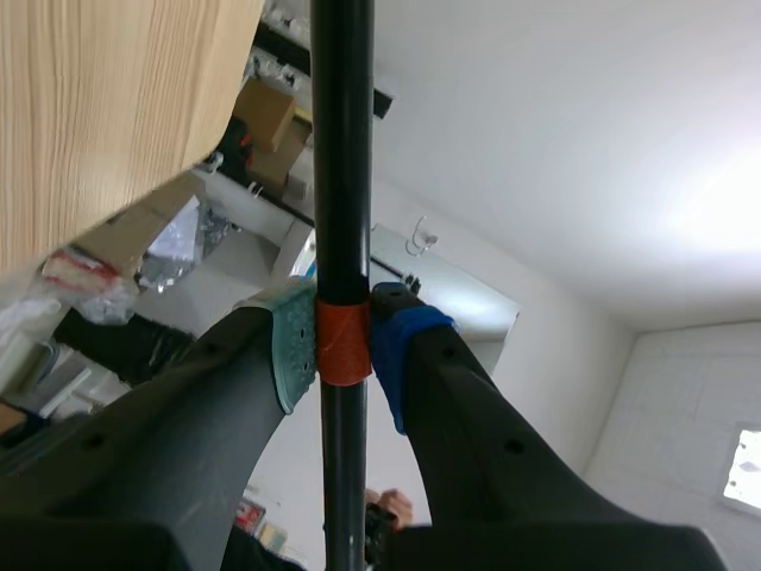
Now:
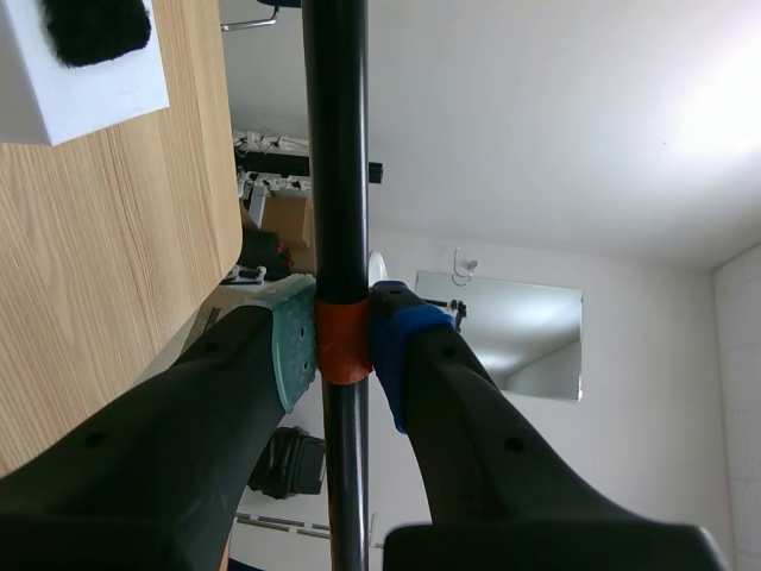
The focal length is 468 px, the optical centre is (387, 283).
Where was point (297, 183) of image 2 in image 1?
[291, 78]
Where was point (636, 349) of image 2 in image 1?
[545, 377]
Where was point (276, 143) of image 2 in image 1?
[287, 22]
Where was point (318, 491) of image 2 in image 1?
hidden
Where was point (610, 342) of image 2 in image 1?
[526, 362]
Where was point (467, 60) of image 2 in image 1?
[535, 29]
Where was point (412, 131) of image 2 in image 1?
[437, 78]
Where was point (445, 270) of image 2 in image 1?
[403, 233]
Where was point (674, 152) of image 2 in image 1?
[673, 217]
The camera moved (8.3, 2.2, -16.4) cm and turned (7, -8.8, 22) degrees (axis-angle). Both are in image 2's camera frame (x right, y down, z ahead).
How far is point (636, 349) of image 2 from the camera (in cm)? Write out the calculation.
Match in image 1: (545, 377)
Lens distortion: small
Corrected for the turn = (545, 377) rotated by (-7, 8.8, -22) degrees = (672, 358)
Shift in x = 672 − 636 = 36 px
Pixels from centre = 672 − 387 = 285 px
Depth = (focal length × move right − pixels from centre × move ahead) ÷ shift = (468 × 8.3 − 285 × (-16.4)) ÷ 36 = (3884.4 − (-4674)) ÷ 36 = 8558.4 ÷ 36 = 237.7 cm
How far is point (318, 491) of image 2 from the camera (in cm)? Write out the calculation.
Match in image 1: hidden, so can't triangulate
Estimated depth ≈ 219.0 cm
